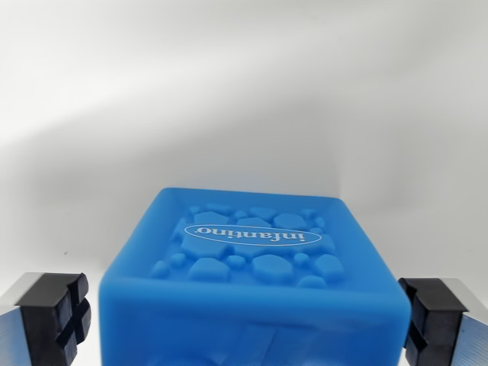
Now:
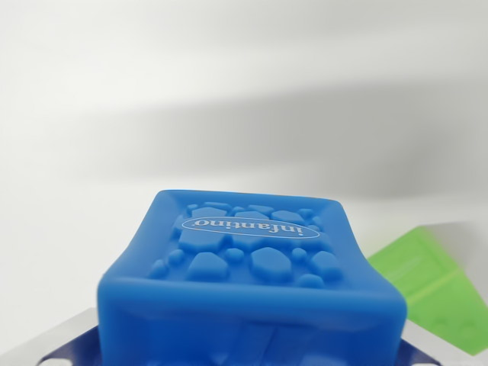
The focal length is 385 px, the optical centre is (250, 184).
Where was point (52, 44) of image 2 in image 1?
out of view
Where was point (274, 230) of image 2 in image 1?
moved
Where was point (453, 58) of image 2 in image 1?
out of view
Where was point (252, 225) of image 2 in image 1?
moved
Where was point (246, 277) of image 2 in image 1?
moved
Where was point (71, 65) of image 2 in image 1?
[4, 199]
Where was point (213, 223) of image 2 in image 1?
moved
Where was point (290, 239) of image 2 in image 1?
moved
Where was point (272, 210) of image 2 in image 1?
moved
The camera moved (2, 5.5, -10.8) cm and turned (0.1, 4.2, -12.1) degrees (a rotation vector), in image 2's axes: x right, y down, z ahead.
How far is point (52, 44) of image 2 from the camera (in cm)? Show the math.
In image 1: out of view, so can't triangulate
Depth ≈ 21.4 cm
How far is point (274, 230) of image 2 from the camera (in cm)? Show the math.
In image 1: it moved, so can't triangulate
Depth ≈ 9.1 cm
